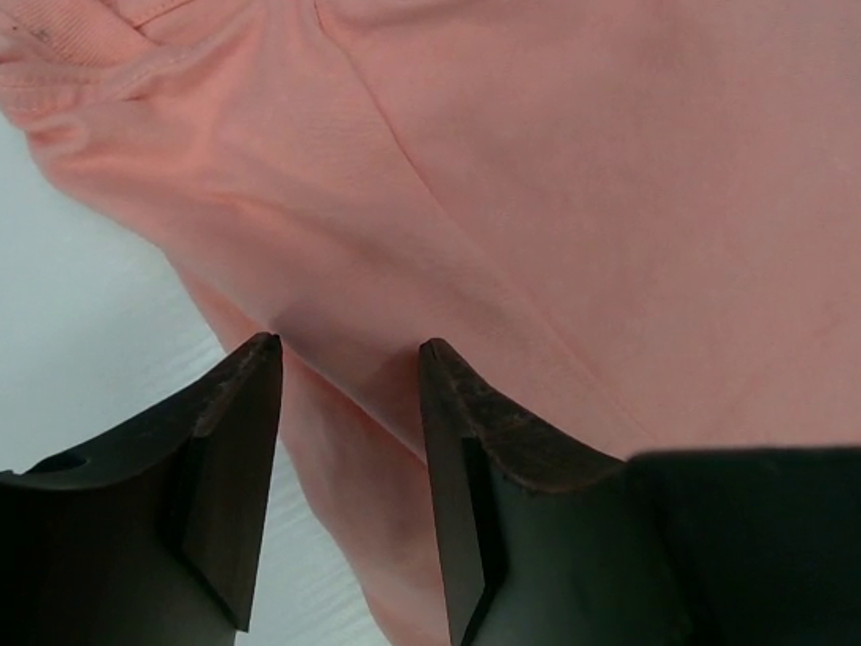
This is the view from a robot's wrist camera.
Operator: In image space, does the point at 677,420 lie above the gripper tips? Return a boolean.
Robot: false
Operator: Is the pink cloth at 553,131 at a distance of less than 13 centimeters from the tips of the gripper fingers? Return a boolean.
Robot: true
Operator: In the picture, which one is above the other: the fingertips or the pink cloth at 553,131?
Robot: the pink cloth at 553,131
